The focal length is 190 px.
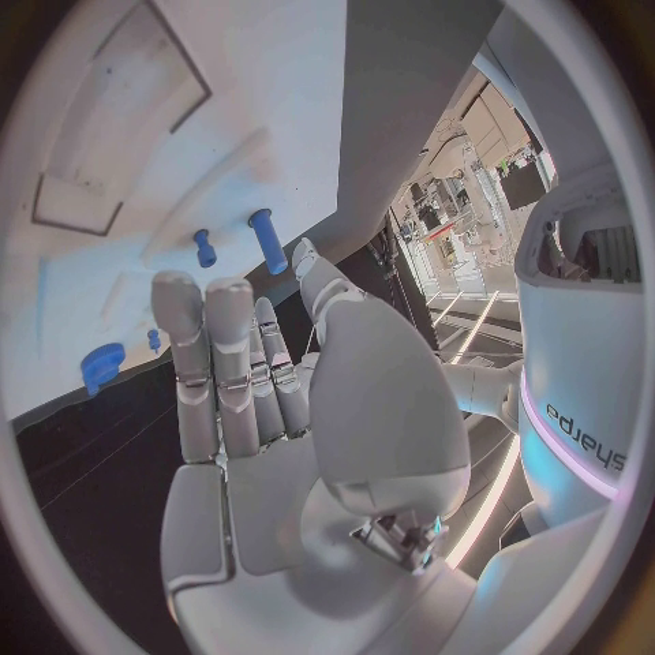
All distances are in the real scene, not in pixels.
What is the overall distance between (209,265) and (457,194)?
3615 millimetres

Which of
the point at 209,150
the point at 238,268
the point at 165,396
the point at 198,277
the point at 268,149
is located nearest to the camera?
the point at 209,150

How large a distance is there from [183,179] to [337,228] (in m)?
0.27

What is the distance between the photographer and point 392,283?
0.66 m

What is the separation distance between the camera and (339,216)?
0.857 ft

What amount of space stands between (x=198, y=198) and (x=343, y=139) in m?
0.11

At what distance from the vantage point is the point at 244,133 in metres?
0.07

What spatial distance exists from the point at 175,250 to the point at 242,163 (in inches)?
2.81

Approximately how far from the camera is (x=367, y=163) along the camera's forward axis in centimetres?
16.6

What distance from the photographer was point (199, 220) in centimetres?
10.0

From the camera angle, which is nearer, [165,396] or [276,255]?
[276,255]

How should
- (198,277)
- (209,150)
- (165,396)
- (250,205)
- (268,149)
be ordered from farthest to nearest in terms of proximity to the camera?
1. (165,396)
2. (198,277)
3. (250,205)
4. (268,149)
5. (209,150)

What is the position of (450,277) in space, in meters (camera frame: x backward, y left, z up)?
(-3.382, -2.855, 0.860)

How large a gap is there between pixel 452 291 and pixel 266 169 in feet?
14.76

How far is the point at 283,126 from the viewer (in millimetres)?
81

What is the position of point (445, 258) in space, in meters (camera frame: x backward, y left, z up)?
(-2.868, -2.321, 1.014)

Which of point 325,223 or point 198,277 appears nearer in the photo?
point 198,277

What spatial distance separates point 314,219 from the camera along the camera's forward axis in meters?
0.22

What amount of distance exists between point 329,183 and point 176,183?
142 mm

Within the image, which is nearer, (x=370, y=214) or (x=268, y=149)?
(x=268, y=149)

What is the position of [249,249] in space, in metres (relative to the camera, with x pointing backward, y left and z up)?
(-0.181, 0.076, 0.066)

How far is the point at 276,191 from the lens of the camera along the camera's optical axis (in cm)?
13.0

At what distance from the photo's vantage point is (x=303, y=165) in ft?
0.40
